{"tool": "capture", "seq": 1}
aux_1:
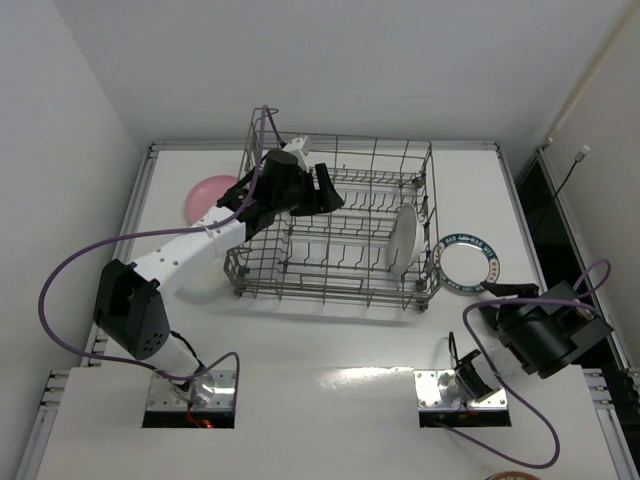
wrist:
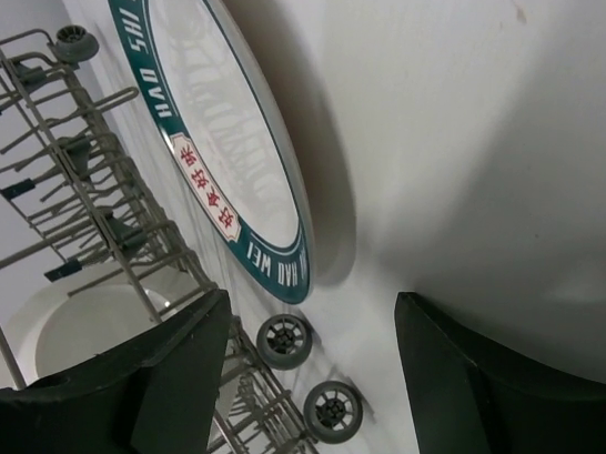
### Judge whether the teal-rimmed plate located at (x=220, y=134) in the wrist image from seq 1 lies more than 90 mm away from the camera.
yes

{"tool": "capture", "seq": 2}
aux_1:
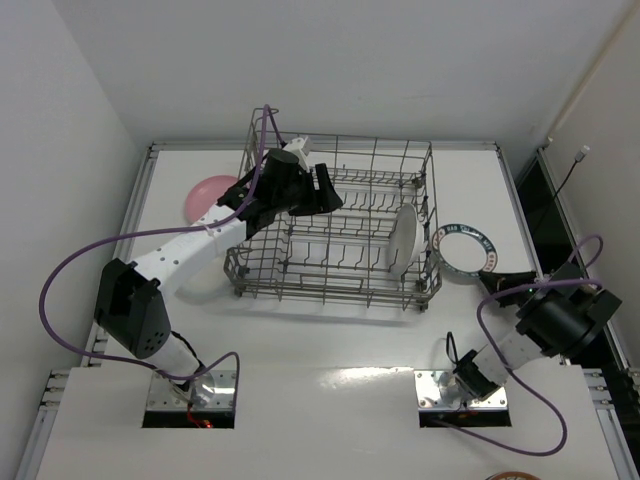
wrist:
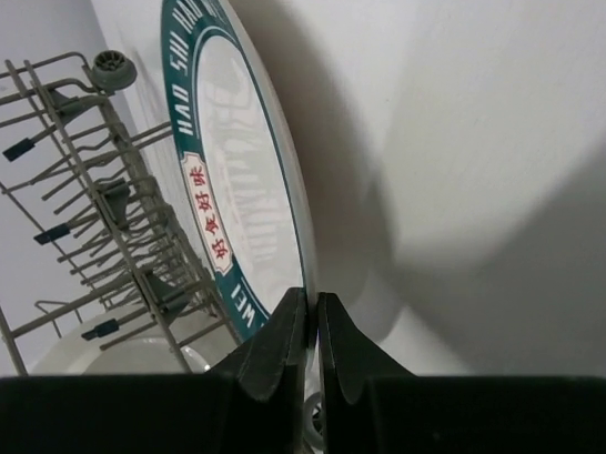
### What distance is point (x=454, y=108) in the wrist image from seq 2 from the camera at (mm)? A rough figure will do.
91 mm

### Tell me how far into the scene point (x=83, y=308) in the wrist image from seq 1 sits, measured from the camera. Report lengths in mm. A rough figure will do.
314 mm

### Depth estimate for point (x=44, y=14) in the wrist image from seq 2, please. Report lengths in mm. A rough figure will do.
534 mm

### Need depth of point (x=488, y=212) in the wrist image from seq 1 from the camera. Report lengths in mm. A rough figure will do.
94 mm

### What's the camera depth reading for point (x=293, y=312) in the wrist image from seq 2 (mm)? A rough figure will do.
117 mm

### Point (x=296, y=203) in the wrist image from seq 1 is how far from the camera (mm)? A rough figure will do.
135 mm

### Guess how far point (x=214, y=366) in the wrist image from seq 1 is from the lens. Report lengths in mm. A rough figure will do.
127 mm

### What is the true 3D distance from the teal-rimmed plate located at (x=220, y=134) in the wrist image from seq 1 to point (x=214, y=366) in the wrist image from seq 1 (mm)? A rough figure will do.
131 mm

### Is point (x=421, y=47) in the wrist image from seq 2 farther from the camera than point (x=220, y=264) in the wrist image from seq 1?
no

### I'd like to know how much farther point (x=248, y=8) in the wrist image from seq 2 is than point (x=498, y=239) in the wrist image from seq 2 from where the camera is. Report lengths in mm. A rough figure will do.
59 mm

